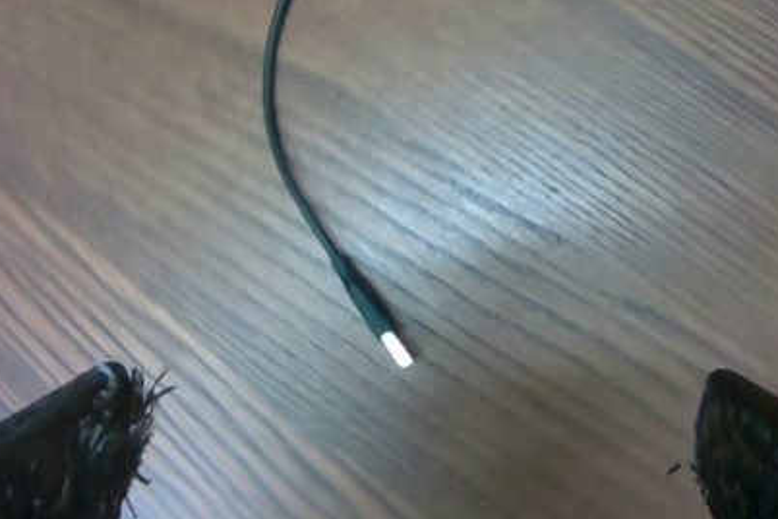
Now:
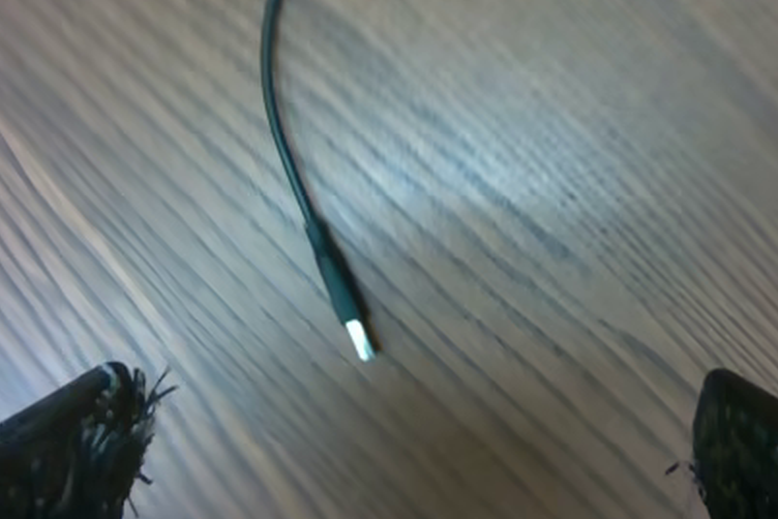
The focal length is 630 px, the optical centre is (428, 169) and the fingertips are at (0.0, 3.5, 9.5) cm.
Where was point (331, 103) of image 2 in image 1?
[333, 153]
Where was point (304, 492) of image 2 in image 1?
[379, 496]
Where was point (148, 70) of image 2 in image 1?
[175, 161]
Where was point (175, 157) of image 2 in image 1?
[211, 229]
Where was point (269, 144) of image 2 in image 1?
[287, 198]
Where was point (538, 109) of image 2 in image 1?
[510, 121]
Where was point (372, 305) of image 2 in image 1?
[402, 318]
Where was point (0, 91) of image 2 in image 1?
[58, 206]
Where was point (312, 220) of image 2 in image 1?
[335, 256]
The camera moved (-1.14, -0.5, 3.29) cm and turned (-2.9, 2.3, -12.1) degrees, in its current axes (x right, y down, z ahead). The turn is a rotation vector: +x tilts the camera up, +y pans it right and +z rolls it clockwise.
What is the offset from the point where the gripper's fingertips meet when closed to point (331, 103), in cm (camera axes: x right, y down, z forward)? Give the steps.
Same point in image 1: (333, 153)
Lens distortion: small
Without the rotation = (333, 153) rotated by (2.9, -2.3, 12.1) degrees = (316, 99)
Shift in x = 316 - 331 = -15 px
Pixels from centre = 316 - 428 = -112 px
Depth = (focal length × move right - pixels from centre × move ahead) / shift = (630 × (-1.14) - (-112) × 3.29) / (-15) = (-718.2 - (-368.48)) / (-15) = -349.72 / (-15) = 23.3 cm
Right of the camera = (x - centre x) × depth / focal length = (331 - 428) × 23.3 / 630 = -3.6 cm
Down from the camera = (y - centre y) × depth / focal length = (103 - 169) × 23.3 / 630 = -2.4 cm
Offset = (right, down, depth) - fingertips = (-3.6, -2.4, 23.3) - (0.0, 3.5, 9.5) = (-3.6, -5.9, 13.8) cm
Would closing now pinch that exact spot? no
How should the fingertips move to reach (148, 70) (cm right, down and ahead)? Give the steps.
Same point in image 1: (175, 161)
Lens distortion: small
Without the rotation = (175, 161) rotated by (2.9, -2.3, 12.1) degrees = (155, 72)
Shift in x = 155 - 148 = 7 px, too small to triangulate
Depth by eye ≈ 23.0 cm
Right of the camera = (x - centre x) × depth / focal length = (148 - 428) × 23.0 / 630 = -10.2 cm
Down from the camera = (y - centre y) × depth / focal length = (70 - 169) × 23.0 / 630 = -3.6 cm
Offset = (right, down, depth) - fingertips = (-10.2, -3.6, 23.0) - (0.0, 3.5, 9.5) = (-10.2, -7.1, 13.5) cm
Would closing now pinch that exact spot? no
